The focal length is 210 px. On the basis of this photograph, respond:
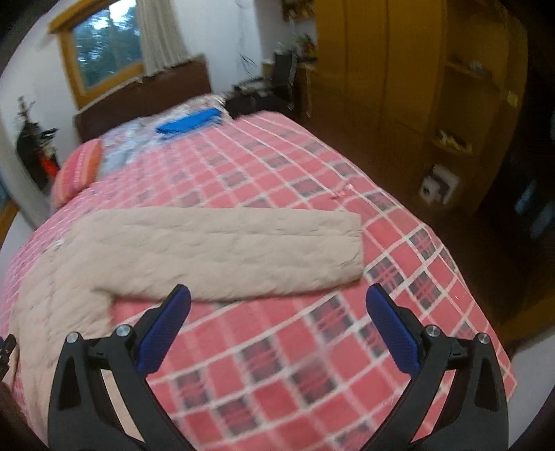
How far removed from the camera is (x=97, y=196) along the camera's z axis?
45.6 cm

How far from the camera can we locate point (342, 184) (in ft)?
1.20

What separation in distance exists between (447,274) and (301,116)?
6.922 ft

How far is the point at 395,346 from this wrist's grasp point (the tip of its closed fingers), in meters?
0.08

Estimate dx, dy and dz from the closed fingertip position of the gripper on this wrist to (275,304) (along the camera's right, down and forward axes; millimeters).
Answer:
(-5, 55, 119)

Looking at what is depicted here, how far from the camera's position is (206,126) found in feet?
4.26

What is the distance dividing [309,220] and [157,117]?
2399 mm

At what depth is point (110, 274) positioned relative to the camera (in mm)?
258

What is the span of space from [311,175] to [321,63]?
161.6 centimetres

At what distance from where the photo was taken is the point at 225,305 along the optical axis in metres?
0.25

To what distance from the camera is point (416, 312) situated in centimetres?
22.0

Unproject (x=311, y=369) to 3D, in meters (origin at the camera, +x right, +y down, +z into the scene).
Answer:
(0.035, 0.154, 0.196)

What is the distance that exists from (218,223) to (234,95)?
2.38 metres

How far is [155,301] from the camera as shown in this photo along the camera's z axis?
0.25 m

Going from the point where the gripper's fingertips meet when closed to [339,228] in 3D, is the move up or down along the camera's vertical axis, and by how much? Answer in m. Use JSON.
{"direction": "up", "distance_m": 0.036}

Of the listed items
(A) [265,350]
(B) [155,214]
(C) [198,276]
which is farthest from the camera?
(B) [155,214]

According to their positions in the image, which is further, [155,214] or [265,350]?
[155,214]

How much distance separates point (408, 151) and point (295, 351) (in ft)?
4.44

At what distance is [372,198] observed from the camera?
0.34 meters

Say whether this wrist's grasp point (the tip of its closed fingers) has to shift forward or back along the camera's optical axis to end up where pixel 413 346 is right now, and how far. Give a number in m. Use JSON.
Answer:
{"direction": "back", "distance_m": 0.069}

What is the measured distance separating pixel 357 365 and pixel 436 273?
17.7 cm

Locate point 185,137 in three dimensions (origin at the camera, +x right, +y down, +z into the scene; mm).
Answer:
(-299, -287, 587)

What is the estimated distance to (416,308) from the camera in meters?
0.22

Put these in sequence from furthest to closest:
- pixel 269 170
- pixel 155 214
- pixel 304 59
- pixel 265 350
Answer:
1. pixel 304 59
2. pixel 269 170
3. pixel 155 214
4. pixel 265 350

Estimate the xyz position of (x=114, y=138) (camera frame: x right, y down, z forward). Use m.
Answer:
(-1.760, -0.967, 1.626)

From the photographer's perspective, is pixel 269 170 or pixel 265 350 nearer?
pixel 265 350

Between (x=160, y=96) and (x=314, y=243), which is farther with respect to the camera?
(x=160, y=96)
